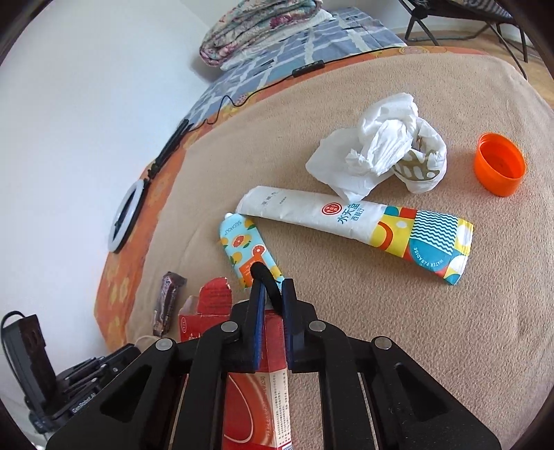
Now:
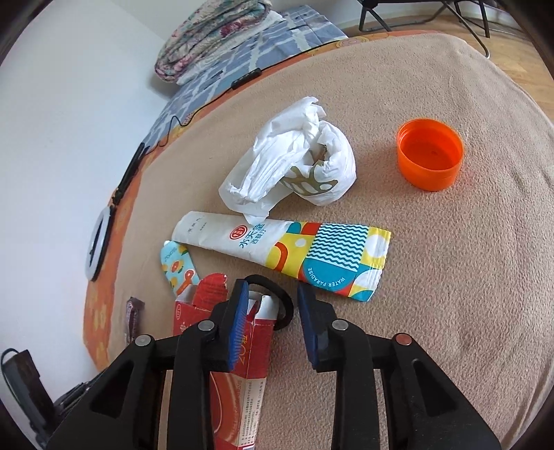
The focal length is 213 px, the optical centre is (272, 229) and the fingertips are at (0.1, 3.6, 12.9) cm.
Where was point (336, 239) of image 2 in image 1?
[434, 224]
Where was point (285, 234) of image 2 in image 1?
[384, 216]
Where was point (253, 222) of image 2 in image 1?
[352, 199]
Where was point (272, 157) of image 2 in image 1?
[391, 137]
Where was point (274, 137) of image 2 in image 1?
[383, 121]
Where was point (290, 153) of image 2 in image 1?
[402, 138]
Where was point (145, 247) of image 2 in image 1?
[191, 221]
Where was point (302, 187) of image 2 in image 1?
[413, 171]
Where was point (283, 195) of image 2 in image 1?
[384, 178]
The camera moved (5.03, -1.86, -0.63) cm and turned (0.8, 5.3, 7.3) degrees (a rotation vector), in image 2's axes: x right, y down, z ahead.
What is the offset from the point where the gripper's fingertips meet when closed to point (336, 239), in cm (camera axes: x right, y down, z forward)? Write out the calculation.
In image 1: (434, 224)
Lens distortion: too large to triangulate
Estimated depth ≈ 11.5 cm
Right of the camera ≈ 3.6 cm
Down from the camera ≈ 0.5 cm
From the fingertips = (right, down, depth) − fingertips = (3.6, 0.5, 11.5) − (0.1, 3.6, 12.9) = (3.5, -3.1, -1.4) cm
Would the fingertips close on that exact spot? no
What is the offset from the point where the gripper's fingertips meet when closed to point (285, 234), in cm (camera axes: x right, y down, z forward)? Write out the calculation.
In image 1: (384, 216)
Lens distortion: too large to triangulate
Estimated depth ≈ 13.4 cm
Right of the camera = (x − centre x) × depth / focal length = (285 − 272) × 13.4 / 213 = 0.8 cm
Down from the camera = (y − centre y) × depth / focal length = (234 − 229) × 13.4 / 213 = 0.3 cm
From the fingertips = (right, down, depth) − fingertips = (0.8, 0.3, 13.4) − (0.1, 3.6, 12.9) = (0.7, -3.3, 0.5) cm
Would the fingertips close on that exact spot? no
